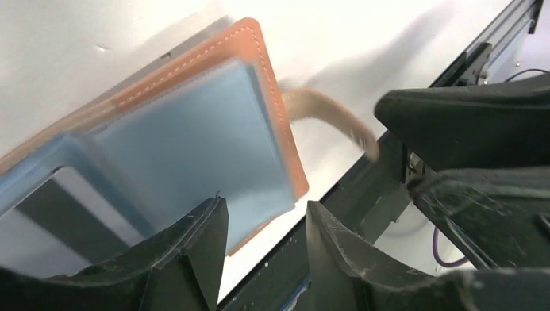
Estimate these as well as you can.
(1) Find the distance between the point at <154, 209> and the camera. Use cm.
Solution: About 13.4 centimeters from the camera.
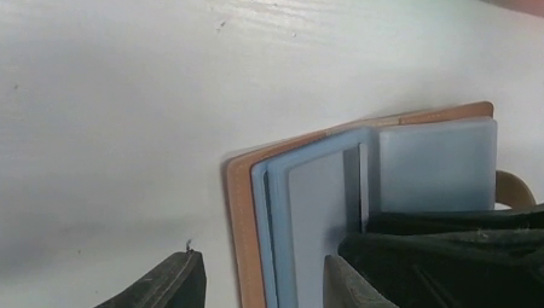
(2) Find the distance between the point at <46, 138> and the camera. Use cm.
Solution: About 18.0 centimeters from the camera.
